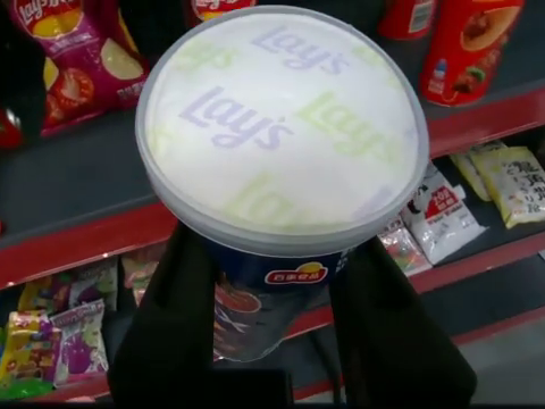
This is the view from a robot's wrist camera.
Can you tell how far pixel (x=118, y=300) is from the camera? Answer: 732 mm.
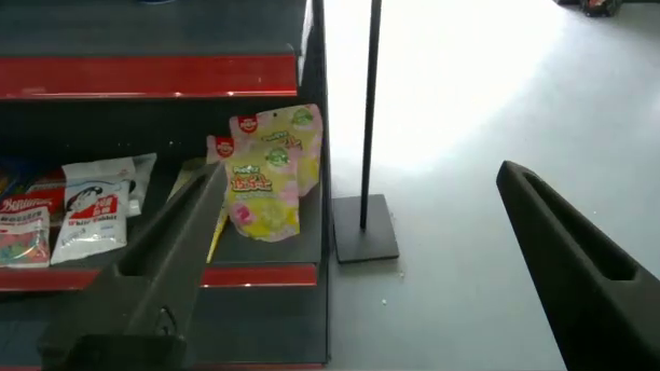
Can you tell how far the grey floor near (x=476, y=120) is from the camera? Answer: 1791 mm.
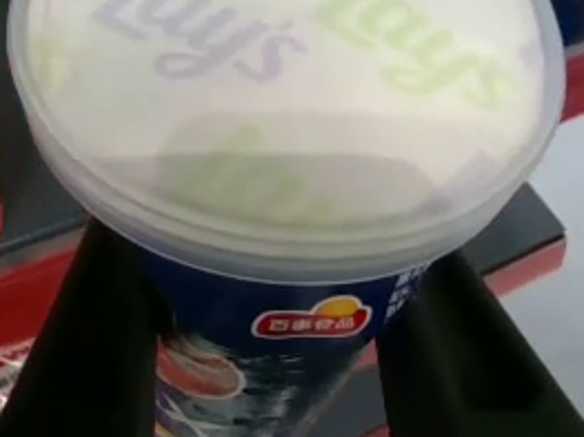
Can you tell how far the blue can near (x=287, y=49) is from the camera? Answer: 76 mm.
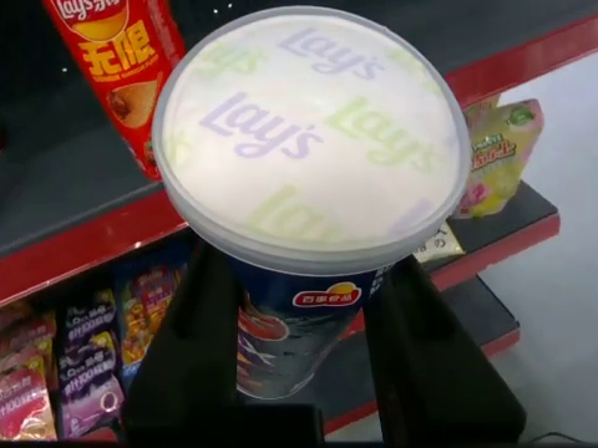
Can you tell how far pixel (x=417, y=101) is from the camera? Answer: 83 mm.
